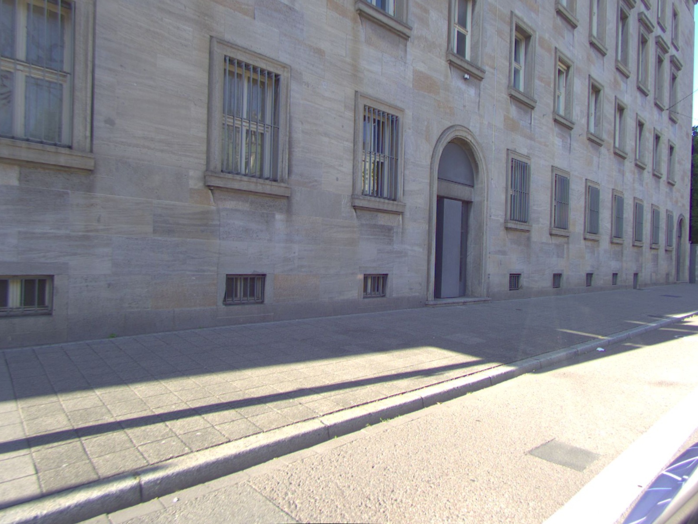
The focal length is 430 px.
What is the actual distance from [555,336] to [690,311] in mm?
8189

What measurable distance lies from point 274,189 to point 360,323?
290 cm

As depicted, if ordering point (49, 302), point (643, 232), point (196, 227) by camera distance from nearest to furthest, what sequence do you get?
point (49, 302) → point (196, 227) → point (643, 232)

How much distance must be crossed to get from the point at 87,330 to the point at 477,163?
10948 millimetres

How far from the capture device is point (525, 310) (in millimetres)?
11433

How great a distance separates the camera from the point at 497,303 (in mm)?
12504

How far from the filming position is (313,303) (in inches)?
341

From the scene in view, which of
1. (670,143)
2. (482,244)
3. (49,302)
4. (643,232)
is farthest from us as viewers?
(670,143)

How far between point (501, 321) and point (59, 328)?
815 cm

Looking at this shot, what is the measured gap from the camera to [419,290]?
11.0 metres

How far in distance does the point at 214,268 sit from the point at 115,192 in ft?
6.27

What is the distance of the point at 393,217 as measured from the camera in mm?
10285

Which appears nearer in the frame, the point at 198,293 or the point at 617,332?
the point at 198,293

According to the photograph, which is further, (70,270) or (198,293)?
(198,293)

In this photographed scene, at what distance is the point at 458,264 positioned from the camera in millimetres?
12566

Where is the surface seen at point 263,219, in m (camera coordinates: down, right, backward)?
(-0.74, -1.57, -7.85)

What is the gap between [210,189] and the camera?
712 cm

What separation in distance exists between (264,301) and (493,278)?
8080 millimetres

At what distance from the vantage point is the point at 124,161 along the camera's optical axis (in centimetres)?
621

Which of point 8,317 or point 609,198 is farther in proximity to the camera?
point 609,198

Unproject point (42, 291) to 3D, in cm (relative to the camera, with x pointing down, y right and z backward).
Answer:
(40, -420, -573)

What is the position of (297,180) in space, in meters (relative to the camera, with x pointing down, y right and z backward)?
(-1.52, -1.01, -8.35)

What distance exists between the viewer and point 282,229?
815 cm
